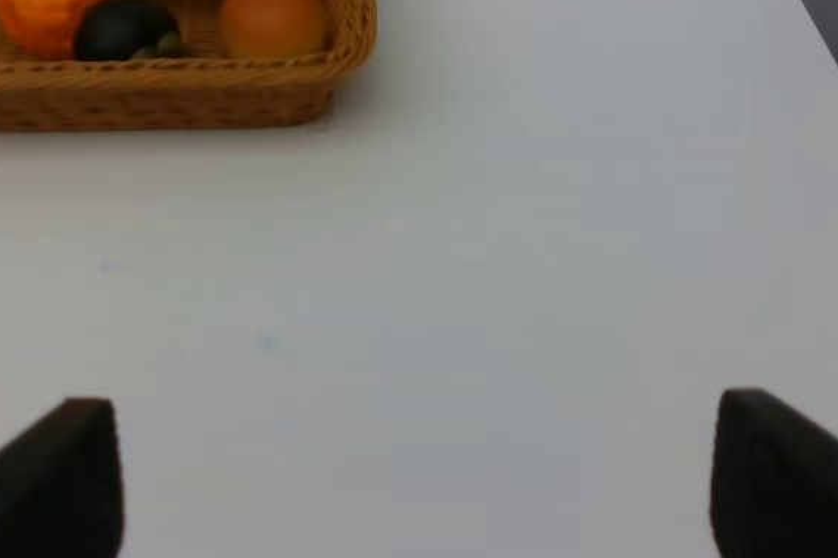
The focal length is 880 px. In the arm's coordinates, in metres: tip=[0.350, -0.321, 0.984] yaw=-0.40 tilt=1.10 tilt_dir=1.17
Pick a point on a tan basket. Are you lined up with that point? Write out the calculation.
Tan basket: at (143, 97)
Spot straight below the gripper: below the image
Error right in the image ≈ -0.141 m
Error up in the image ≈ 0.320 m
Image right, in the arm's axes = (cos(yaw), sin(yaw)) = (cos(-0.40), sin(-0.40)) = (0.921, -0.389)
Image up, in the arm's axes = (-sin(yaw), cos(yaw)) = (0.389, 0.921)
Move = error right × image right + error up × image up = -0.141 × (0.921, -0.389) + 0.320 × (0.389, 0.921) = (-0.005, 0.350) m
New position = tip + move = (0.350, -0.321) + (-0.005, 0.350) = (0.345, 0.029) m
Length of the move = √((-0.005)² + 0.350²) = 0.350 m
Lined up (within 0.02 m)? 0.350 ≥ 0.02, so no
